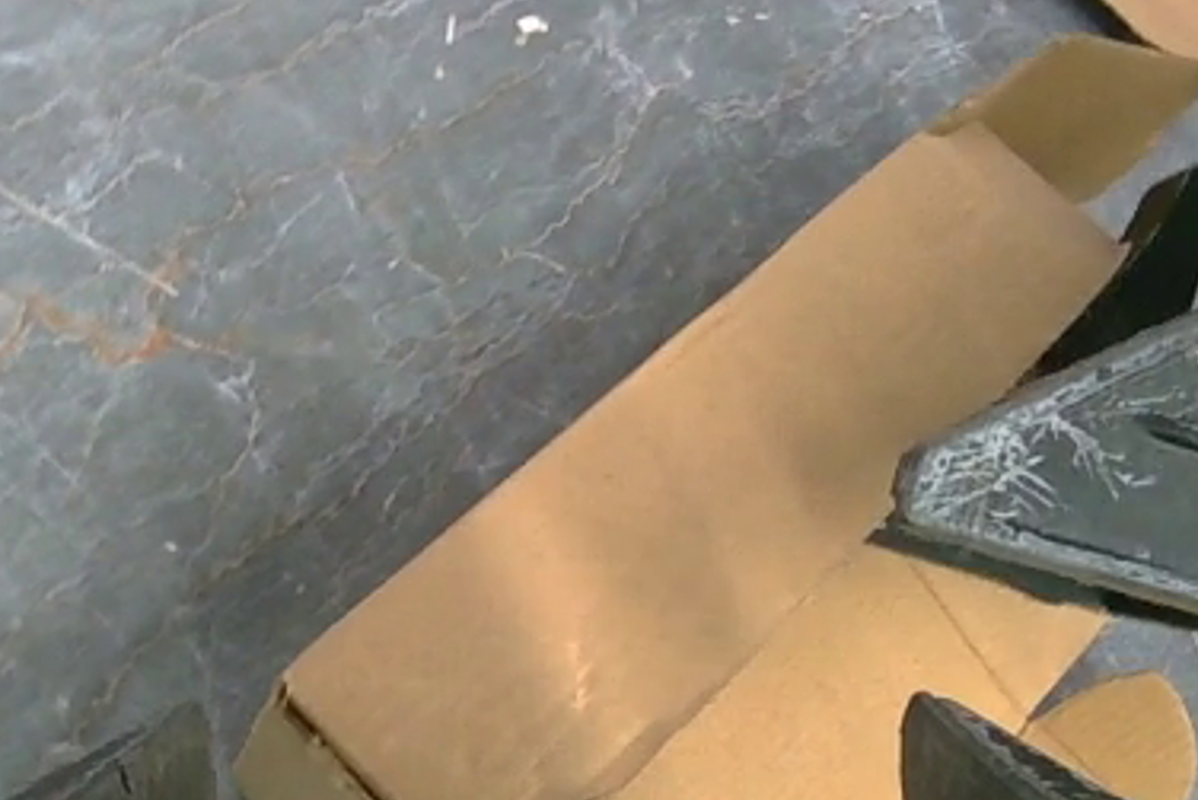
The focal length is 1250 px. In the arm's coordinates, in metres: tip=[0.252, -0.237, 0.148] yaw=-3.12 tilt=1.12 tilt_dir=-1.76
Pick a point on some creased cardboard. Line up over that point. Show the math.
Creased cardboard: pixel (527, 664)
Spot straight below the gripper: (440, 755)
Error right in the image ≈ 0.013 m
Error up in the image ≈ 0.014 m
Image right, in the arm's axes = (cos(yaw), sin(yaw)) = (cos(-3.12), sin(-3.12)) = (-1.000, -0.022)
Image up, in the arm's axes = (-sin(yaw), cos(yaw)) = (0.022, -1.000)
Move = error right × image right + error up × image up = 0.013 × (-1.000, -0.022) + 0.014 × (0.022, -1.000) = (-0.013, -0.014) m
Target = tip + move = (0.252, -0.237) + (-0.013, -0.014) = (0.239, -0.251) m
Length of the move = √((-0.013)² + (-0.014)²) = 0.019 m
Lined up before moving (within 0.02 m)? 0.019 < 0.02, so yes
